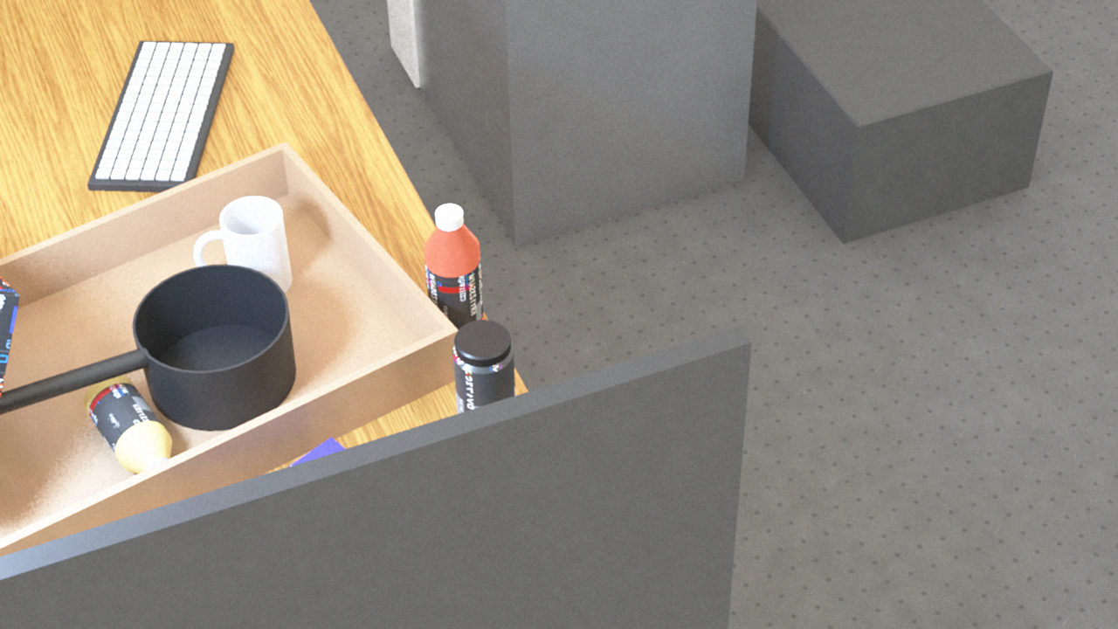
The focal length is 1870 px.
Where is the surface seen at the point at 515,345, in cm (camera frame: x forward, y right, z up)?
(317.2, -7.3, -5.2)

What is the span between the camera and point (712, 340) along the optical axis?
56.64 inches

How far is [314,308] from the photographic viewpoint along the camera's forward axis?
2.19 metres

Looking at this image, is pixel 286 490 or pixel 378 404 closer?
pixel 286 490

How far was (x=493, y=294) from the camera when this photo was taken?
3262 mm

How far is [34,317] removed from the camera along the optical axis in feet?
7.17

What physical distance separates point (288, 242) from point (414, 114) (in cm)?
138.7

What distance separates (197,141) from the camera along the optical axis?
2.40 meters

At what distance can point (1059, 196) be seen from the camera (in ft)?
11.24

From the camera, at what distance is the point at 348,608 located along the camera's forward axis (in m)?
1.46

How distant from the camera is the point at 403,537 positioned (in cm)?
142.5

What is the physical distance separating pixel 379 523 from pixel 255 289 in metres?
0.77

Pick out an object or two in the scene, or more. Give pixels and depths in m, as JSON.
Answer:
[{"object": "mug", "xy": [252, 238], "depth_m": 2.129}]

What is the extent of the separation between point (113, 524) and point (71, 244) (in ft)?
3.06

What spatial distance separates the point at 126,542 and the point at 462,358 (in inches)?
26.28

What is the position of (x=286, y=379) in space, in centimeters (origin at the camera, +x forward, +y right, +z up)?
(207.5, -30.1, -7.2)

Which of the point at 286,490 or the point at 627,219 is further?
the point at 627,219

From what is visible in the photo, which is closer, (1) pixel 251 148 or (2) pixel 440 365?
(2) pixel 440 365
